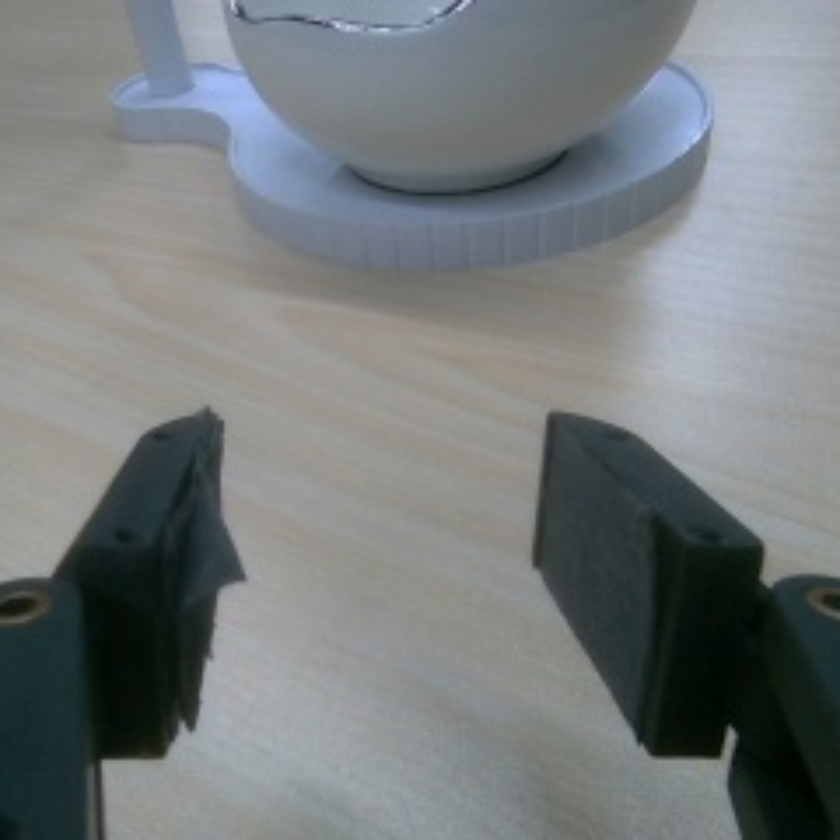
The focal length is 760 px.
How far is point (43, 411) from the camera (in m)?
0.20
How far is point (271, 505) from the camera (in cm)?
16.7
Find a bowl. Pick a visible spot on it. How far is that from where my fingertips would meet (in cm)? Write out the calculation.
Where the fingertips would meet: at (370, 464), depth: about 11.2 cm
Bowl: at (442, 92), depth: about 18.6 cm
Forward = object depth - fingertip depth = 18.6 - 11.2 = 7.4 cm
Right of the fingertips: about 2.4 cm
Down from the fingertips: about -8.7 cm
Total distance = sqrt(forward^2 + right^2 + down^2) = sqrt(7.4^2 + 2.4^2 + (-8.7)^2) = 11.7 cm
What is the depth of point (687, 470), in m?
0.16
